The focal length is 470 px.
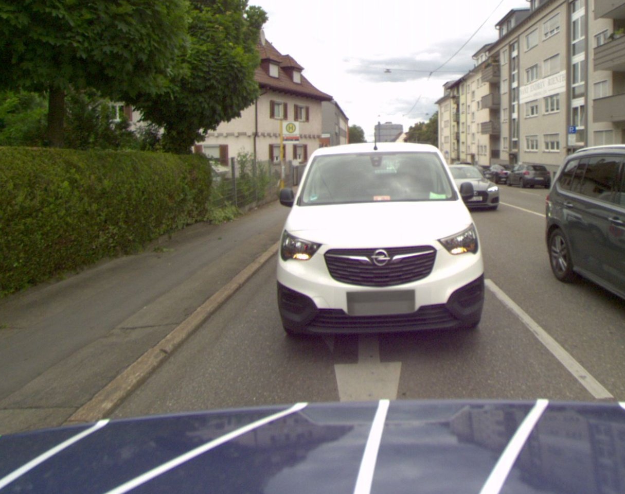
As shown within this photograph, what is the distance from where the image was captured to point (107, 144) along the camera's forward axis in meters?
11.2

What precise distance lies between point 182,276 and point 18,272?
2120 millimetres

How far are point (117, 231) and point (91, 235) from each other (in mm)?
686

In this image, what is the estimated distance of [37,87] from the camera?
5644mm

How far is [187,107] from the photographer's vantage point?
374 inches

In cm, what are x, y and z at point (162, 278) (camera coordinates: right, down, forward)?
(-201, 38, 711)

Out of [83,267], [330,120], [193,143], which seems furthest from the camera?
[330,120]

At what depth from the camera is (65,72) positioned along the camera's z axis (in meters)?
6.03

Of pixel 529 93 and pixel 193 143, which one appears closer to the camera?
pixel 193 143

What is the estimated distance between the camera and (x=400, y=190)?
5526 mm

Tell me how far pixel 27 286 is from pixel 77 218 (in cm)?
95

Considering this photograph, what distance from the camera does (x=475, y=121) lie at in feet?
177

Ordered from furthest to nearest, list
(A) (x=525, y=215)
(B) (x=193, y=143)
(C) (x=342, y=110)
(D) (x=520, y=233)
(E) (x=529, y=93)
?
(C) (x=342, y=110) > (E) (x=529, y=93) > (A) (x=525, y=215) > (B) (x=193, y=143) > (D) (x=520, y=233)

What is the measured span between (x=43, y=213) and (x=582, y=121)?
2914cm

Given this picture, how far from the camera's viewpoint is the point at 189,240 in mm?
10379

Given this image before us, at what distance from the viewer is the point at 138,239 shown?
803 cm

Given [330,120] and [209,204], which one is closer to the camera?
[209,204]

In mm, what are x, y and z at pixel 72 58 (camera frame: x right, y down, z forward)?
(-2698, -2183, 5577)

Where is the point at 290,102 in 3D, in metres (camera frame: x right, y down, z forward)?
(-1.41, -10.13, 32.30)

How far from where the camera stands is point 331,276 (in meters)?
3.59

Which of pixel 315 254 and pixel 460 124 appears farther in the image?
pixel 460 124

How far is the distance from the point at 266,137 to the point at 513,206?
18.7 m

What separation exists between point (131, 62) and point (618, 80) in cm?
2487
